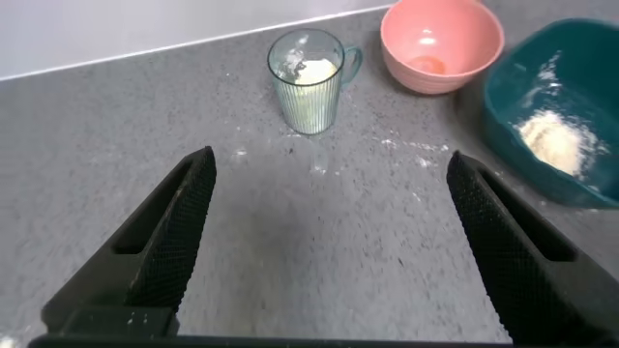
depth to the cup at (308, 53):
372 mm
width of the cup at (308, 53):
88 mm
